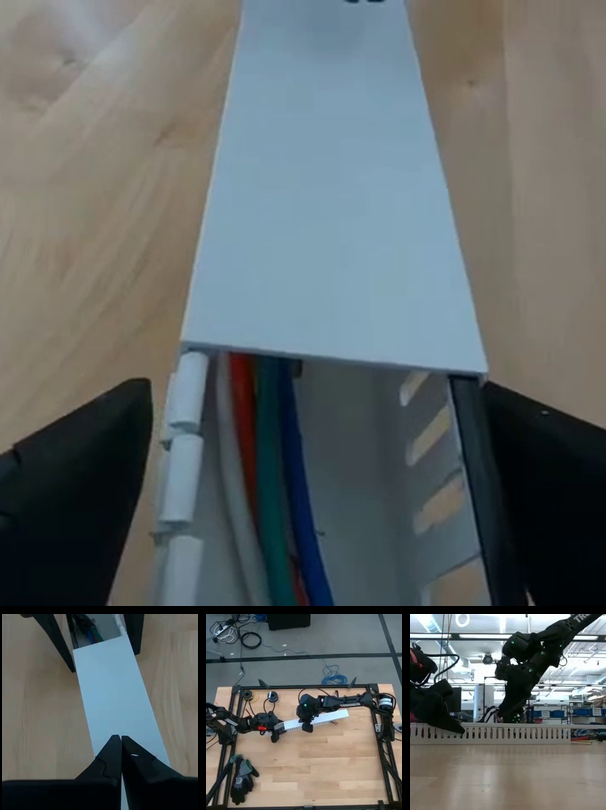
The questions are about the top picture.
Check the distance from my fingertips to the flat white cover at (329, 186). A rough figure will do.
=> The gap is 4 cm.
